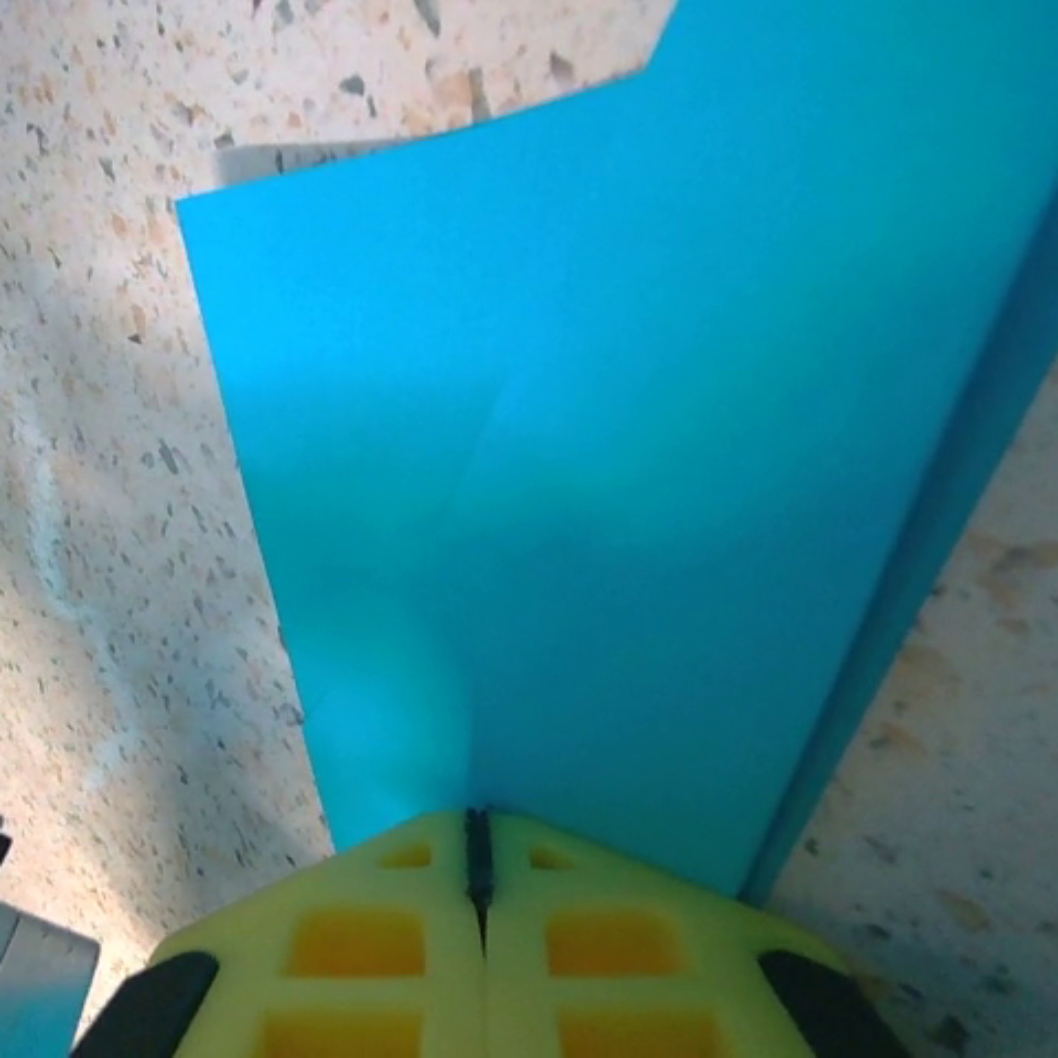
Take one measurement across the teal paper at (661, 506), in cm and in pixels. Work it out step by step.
True size ≈ 6.5 cm
Edge pixels: (661, 45), (661, 862)
Apparent size = 862 - 45 = 817 px
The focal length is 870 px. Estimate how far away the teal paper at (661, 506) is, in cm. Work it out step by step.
Distance from the camera = focal length × true size / apparent size = 870 × 6.5 / 817 = 6.9 cm
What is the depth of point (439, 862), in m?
0.078
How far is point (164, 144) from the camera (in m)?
0.095
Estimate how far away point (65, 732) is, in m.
0.185
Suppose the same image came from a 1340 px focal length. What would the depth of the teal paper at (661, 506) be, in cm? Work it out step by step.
Distance from the camera = focal length × true size / apparent size = 1340 × 6.5 / 817 = 10.7 cm
